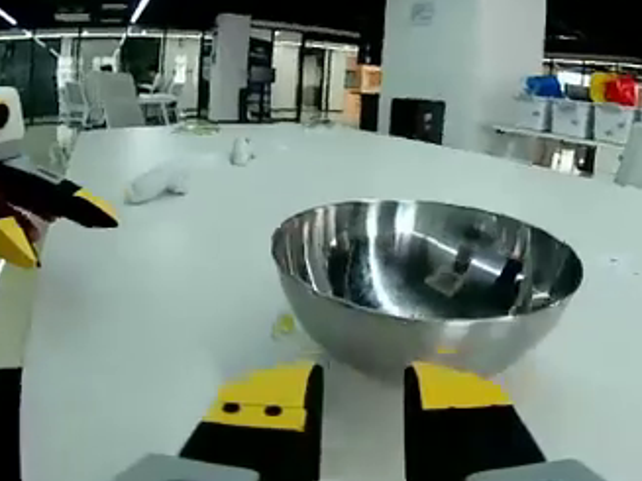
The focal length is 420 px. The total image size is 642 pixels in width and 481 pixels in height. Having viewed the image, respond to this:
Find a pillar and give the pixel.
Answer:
[460,18]

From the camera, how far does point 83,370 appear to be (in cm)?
25.2

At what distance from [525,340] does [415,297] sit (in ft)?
0.389

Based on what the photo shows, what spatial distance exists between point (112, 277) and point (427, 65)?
318.1 centimetres

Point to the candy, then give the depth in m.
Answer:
(287, 328), 0.329 m

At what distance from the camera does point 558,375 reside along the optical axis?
0.254m

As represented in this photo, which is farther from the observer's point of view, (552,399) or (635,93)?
(635,93)

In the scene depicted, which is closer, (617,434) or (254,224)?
(617,434)

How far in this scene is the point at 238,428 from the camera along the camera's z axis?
7.7cm

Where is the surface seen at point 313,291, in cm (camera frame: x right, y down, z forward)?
(-0.4, 2.5, 20.5)

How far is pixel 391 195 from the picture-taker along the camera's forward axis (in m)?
0.731

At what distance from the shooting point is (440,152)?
49.47 inches

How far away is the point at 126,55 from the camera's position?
19.210ft

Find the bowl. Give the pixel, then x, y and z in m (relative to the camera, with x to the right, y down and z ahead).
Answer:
(427, 281), at (0.080, 0.033, 0.308)

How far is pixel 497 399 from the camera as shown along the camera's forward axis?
0.088m

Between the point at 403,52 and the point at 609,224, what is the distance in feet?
10.061

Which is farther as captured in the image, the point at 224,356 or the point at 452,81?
the point at 452,81

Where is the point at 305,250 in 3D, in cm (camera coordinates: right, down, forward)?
(-1.1, 0.7, 30.0)

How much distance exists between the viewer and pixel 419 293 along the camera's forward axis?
1.004 feet

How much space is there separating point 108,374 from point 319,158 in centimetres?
90.3
